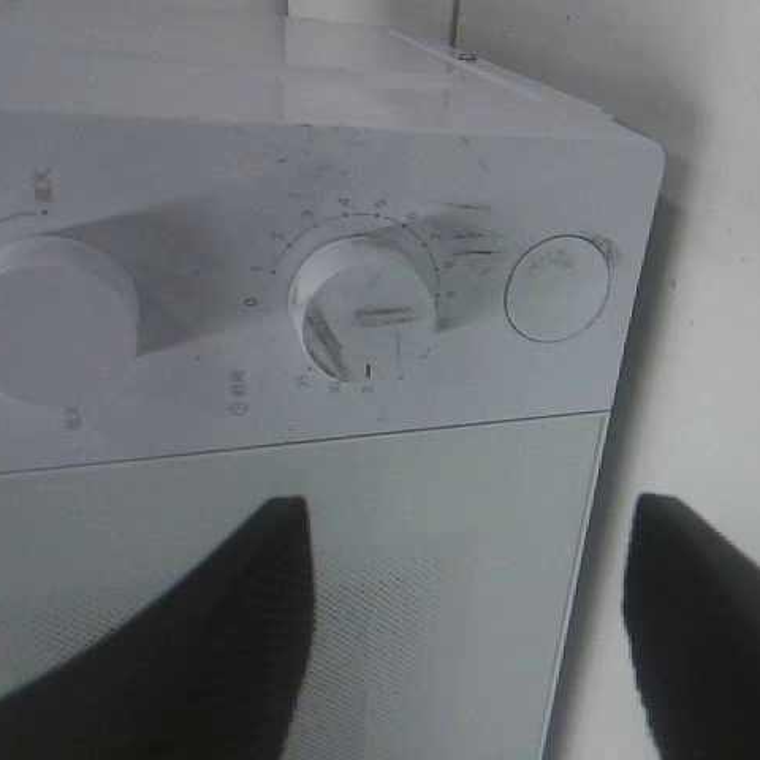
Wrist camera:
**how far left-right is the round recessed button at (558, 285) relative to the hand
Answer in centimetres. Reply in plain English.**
3.1 cm right, roughly.

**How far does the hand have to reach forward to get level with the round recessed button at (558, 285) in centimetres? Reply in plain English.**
13.0 cm or so.

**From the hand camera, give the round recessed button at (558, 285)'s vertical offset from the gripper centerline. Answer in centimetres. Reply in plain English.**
Roughly 0.5 cm up.

